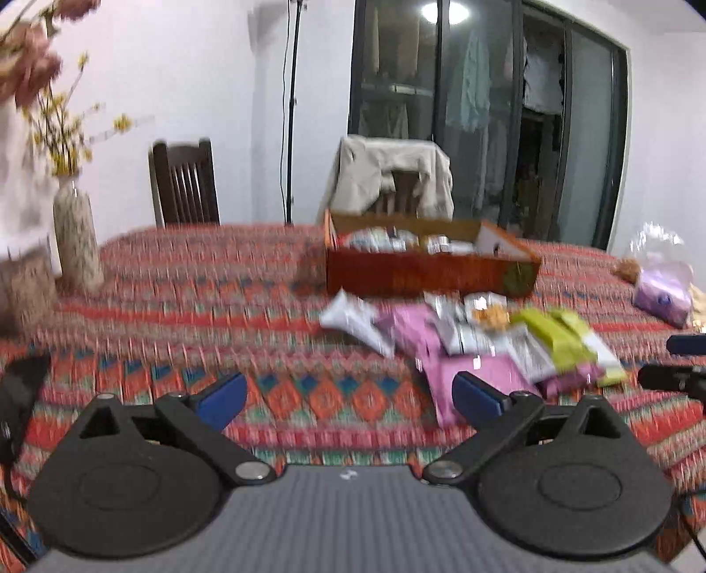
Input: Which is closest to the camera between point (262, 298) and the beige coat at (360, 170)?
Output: point (262, 298)
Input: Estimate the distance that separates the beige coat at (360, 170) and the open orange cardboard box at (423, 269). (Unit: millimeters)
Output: about 992 mm
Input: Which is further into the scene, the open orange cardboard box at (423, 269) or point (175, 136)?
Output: point (175, 136)
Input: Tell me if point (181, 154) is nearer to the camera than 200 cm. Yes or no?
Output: yes
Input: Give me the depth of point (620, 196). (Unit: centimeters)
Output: about 200.7 cm
